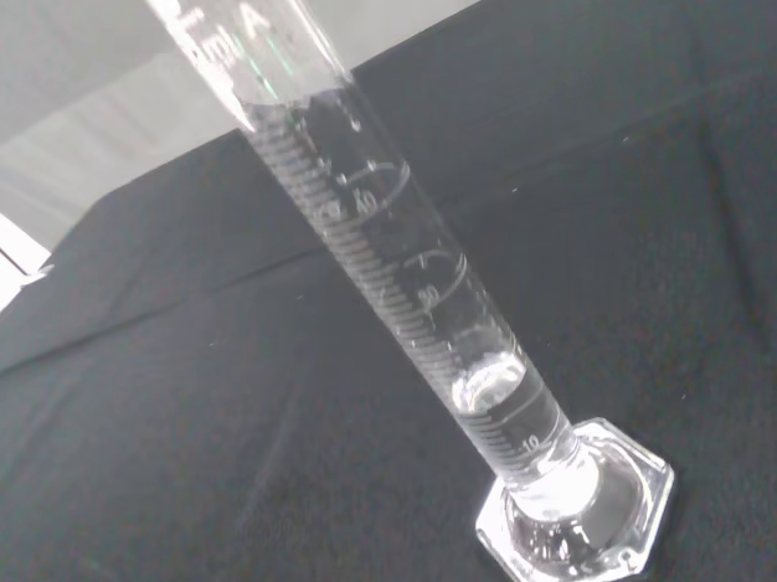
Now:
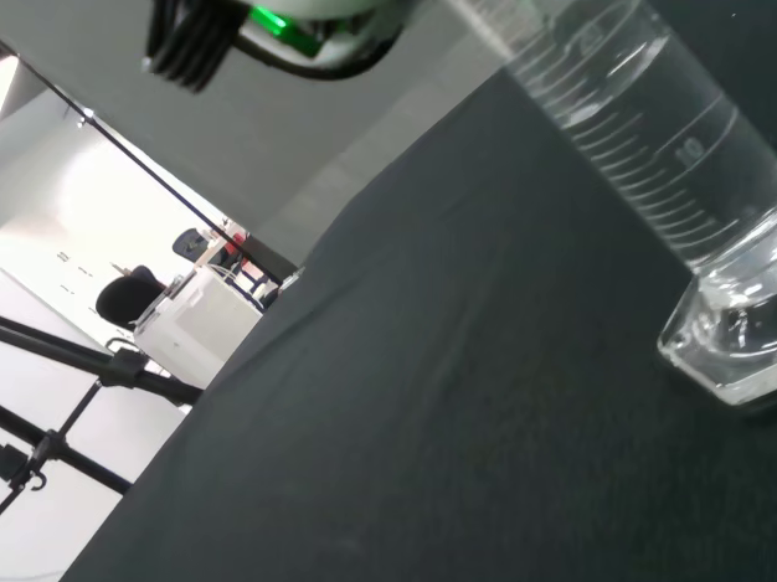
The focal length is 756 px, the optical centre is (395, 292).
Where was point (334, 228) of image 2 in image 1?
[88, 225]
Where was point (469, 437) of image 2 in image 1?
[302, 562]
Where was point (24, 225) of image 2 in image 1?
out of view
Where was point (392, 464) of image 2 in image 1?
[219, 572]
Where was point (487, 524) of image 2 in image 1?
out of view
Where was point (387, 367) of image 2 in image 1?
[196, 451]
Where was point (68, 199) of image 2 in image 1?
out of view
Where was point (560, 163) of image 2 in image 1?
hidden
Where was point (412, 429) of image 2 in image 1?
[237, 537]
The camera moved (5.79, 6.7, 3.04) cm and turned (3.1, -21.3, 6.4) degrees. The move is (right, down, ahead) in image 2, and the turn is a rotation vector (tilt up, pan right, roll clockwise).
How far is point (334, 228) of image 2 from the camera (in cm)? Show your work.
In image 1: (88, 225)
Lens distortion: small
Corrected for the turn = (88, 225) rotated by (-3.1, 21.3, -6.4) degrees = (381, 287)
Parallax in y = 287 − 228 = 59 px
Pixels from centre = 287 − 292 = -5 px
Depth = (focal length × move down − pixels from centre × move ahead) / parallax = (756 × 6.7 − (-5) × 3.04) / 59 = (5065.2 − (-15.2)) / 59 = 5080.4 / 59 = 86.1 cm
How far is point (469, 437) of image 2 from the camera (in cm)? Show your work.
In image 1: (302, 562)
Lens distortion: small
Corrected for the turn = (302, 562) rotated by (-3.1, 21.3, -6.4) degrees = (624, 612)
Parallax in y = 612 − 437 = 175 px
Pixels from centre = 612 − 292 = 320 px
Depth = (focal length × move down − pixels from centre × move ahead) / parallax = (756 × 6.7 − 320 × 3.04) / 175 = (5065.2 − 972.8) / 175 = 4092.4 / 175 = 23.4 cm
